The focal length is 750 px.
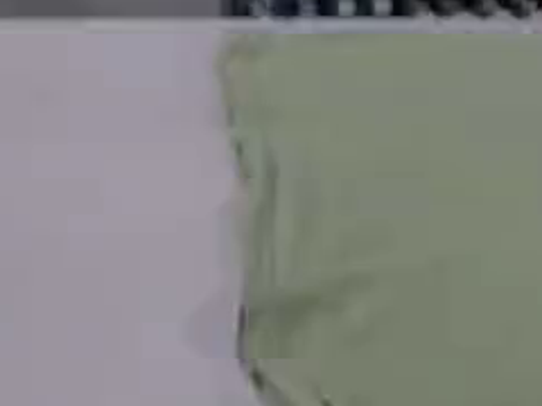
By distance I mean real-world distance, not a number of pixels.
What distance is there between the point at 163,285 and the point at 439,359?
0.121 meters

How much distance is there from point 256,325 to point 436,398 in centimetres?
7.6

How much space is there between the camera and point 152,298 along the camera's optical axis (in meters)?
0.312

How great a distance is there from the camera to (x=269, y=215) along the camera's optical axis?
37.0 centimetres

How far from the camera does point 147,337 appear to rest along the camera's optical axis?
29.1 cm

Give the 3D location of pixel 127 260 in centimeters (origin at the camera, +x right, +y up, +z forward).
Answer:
(-6.4, -2.7, 33.7)

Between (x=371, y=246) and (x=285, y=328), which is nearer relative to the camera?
(x=285, y=328)

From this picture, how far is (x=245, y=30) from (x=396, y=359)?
40.4cm

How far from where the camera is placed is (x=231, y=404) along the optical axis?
25.8 centimetres

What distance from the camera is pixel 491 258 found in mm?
340

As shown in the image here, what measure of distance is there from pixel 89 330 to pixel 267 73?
29.2 cm

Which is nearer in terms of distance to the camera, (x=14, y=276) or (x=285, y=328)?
(x=285, y=328)

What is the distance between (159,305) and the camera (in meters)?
0.308

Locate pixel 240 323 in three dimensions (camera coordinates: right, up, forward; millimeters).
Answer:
(-12, -49, 296)

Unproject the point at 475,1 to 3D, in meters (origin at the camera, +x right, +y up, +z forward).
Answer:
(0.403, 0.393, 1.500)

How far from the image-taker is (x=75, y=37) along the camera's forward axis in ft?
1.975

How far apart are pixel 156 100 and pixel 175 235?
0.547 feet

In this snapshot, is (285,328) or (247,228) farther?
(247,228)

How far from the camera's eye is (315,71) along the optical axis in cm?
54.5

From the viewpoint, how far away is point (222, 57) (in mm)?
562
